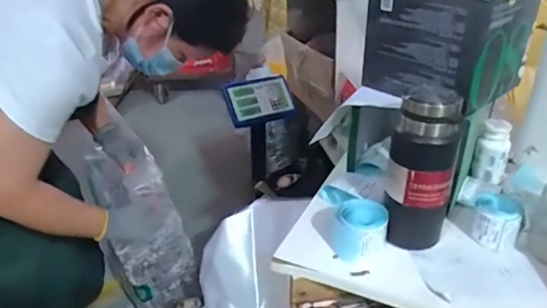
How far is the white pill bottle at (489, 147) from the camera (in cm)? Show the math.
Opposite edges: (500, 119), (485, 181)
Actual size ≈ 10.1 cm
Apparent size = √((500 − 485)² + (181 − 119)²) = 64 px
Focal length ≈ 450 px
Distance from the camera = focal length × actual size ÷ apparent size = 450 × 10.1 ÷ 64 = 71.0 cm
